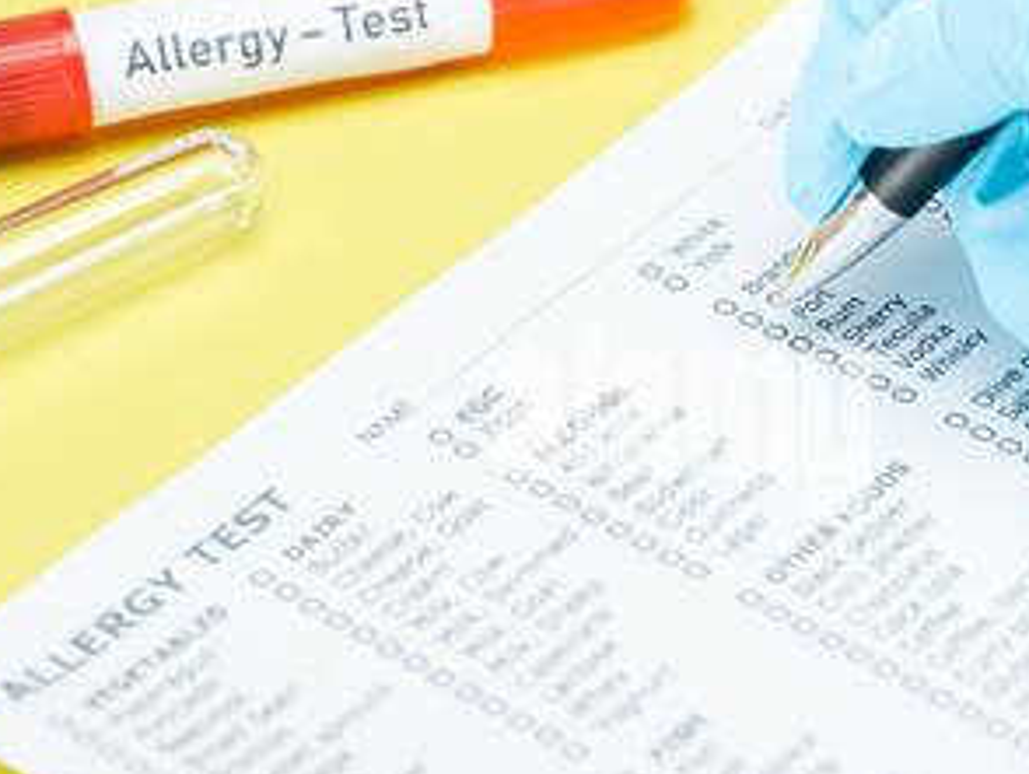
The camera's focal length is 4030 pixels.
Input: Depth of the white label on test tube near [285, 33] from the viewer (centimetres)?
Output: 52.1 centimeters
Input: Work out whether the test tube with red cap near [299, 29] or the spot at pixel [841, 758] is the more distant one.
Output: the test tube with red cap near [299, 29]
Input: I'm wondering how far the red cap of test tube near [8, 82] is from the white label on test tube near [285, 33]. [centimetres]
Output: 3.6 centimeters
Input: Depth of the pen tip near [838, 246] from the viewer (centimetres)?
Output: 49.8 centimeters
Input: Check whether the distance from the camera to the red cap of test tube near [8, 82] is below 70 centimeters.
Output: yes
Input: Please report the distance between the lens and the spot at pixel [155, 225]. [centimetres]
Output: 50.4 centimeters
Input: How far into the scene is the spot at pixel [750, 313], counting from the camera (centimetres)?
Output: 49.5 centimeters
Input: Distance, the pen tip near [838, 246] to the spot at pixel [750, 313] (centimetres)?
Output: 1.4 centimeters
